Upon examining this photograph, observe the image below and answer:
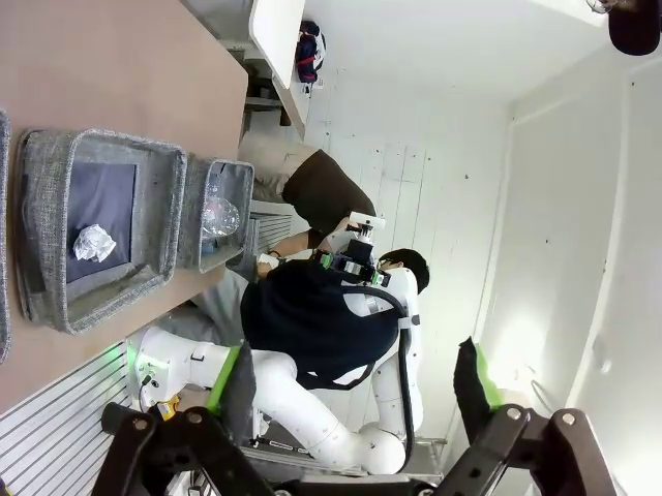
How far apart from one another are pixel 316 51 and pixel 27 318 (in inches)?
93.62

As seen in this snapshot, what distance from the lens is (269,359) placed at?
0.854 meters

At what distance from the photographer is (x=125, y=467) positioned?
0.077 metres

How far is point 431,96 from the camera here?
11.166 ft

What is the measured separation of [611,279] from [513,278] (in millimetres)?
1395

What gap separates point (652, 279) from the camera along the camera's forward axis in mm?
1412

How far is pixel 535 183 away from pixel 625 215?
1283mm

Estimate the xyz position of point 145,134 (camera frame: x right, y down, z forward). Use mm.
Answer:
(-314, -196, 543)

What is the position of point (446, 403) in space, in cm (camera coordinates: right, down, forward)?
(126.3, 171.5, 393.1)

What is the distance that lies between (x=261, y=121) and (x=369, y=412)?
10.785 ft

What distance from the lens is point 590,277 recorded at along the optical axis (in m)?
1.991

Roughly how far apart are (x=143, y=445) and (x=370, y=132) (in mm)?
3627

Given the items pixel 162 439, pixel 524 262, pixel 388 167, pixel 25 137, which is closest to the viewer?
pixel 162 439

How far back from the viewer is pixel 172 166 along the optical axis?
552 millimetres

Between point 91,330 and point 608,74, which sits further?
point 608,74

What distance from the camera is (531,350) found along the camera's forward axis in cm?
259.3

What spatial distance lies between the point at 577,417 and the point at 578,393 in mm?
2421

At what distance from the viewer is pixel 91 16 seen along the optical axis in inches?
13.06

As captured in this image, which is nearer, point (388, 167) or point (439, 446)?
point (388, 167)

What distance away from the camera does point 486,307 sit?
3.707 m

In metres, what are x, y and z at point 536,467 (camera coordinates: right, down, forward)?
(0.061, 0.065, 0.089)

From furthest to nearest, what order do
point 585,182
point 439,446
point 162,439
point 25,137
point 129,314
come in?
point 439,446 > point 585,182 > point 129,314 > point 25,137 > point 162,439

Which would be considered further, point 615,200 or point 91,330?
point 615,200
